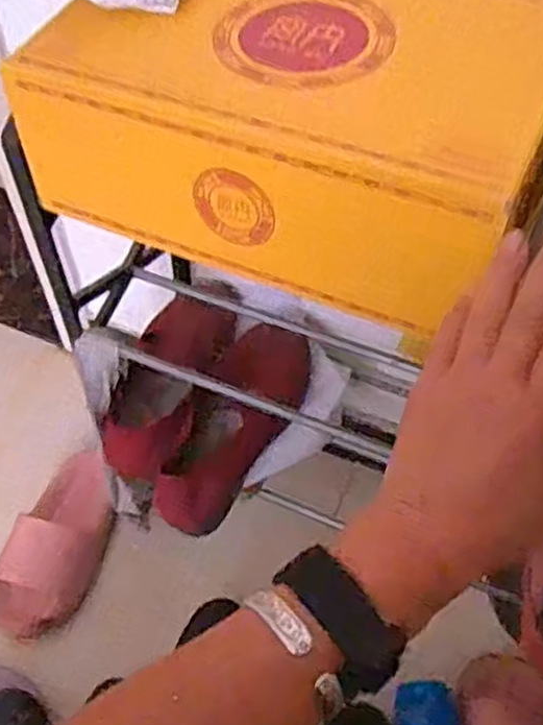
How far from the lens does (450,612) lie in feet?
3.167

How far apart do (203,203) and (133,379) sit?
0.282m

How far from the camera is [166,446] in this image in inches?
28.79

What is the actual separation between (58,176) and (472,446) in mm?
330

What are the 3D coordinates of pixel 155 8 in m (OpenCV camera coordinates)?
(-0.072, -0.218, 0.489)

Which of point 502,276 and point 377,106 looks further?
point 377,106

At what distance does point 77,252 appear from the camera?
969 millimetres

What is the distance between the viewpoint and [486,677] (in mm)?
796

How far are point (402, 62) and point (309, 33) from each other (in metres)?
0.060

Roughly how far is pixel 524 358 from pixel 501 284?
0.128ft

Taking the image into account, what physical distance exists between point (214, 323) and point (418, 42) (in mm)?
414

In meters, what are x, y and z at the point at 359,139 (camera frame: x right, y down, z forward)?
(0.051, -0.132, 0.473)

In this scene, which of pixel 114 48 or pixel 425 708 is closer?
pixel 114 48

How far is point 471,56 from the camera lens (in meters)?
0.476

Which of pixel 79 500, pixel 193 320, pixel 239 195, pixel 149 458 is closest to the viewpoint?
pixel 239 195

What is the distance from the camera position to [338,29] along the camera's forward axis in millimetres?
486

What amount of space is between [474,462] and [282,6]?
1.042ft

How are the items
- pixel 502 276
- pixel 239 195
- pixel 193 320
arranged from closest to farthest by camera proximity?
pixel 502 276 < pixel 239 195 < pixel 193 320

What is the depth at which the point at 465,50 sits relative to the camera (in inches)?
18.77

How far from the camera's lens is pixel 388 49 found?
1.561ft

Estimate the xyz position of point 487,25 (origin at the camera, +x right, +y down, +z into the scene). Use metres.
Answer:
(0.128, -0.201, 0.485)

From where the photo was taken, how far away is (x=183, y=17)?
48.9 cm

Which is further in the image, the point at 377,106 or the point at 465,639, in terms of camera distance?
the point at 465,639
